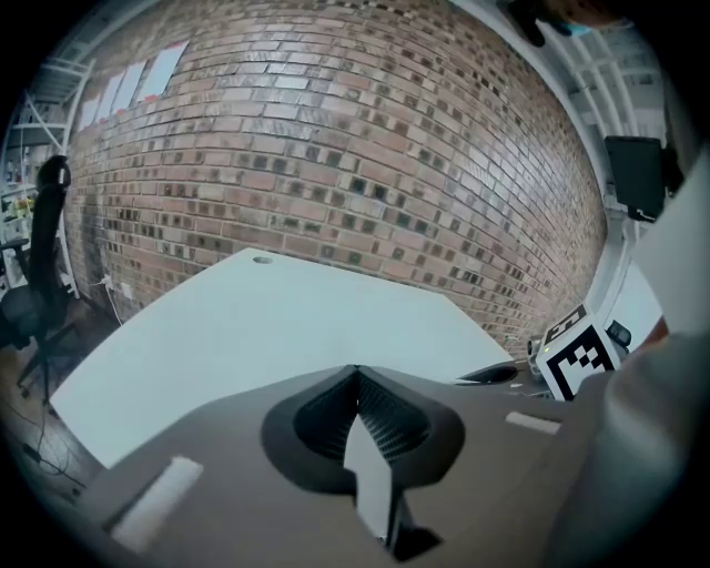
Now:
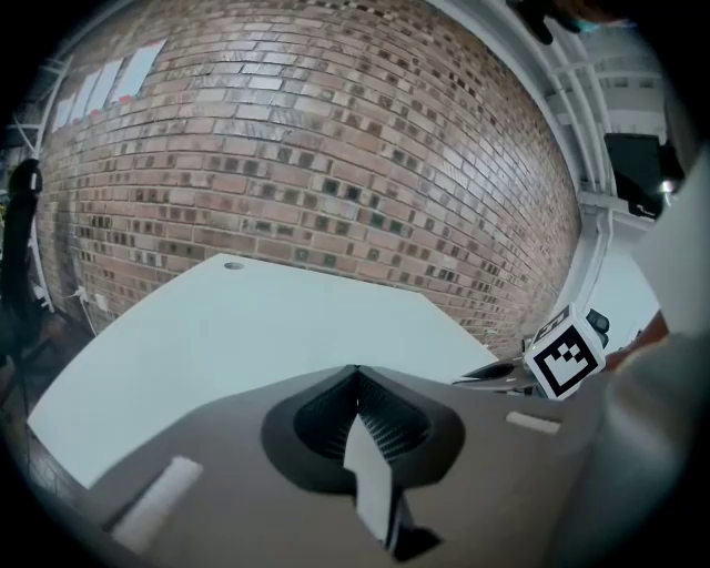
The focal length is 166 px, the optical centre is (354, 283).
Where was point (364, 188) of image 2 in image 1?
[391, 187]
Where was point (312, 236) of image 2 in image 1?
[338, 234]
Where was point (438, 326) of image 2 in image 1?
[461, 328]
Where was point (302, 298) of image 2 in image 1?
[329, 294]
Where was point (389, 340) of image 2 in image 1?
[414, 338]
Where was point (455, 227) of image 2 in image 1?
[480, 229]
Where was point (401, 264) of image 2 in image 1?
[425, 264]
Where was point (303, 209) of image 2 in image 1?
[330, 206]
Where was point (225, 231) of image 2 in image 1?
[254, 226]
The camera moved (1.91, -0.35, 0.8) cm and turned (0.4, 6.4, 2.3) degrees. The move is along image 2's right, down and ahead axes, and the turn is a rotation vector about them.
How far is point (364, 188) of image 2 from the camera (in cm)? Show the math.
In image 1: (391, 187)
Lens distortion: too large to triangulate
Depth by eye ≈ 51.1 cm
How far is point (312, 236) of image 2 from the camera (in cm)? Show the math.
In image 1: (338, 234)
Lens distortion: small
Without the rotation = (338, 234) rotated by (-0.4, -6.4, -2.3) degrees = (317, 235)
Disparity in x = 317 − 312 = 5 px, too small to triangulate
Depth by eye ≈ 53.5 cm
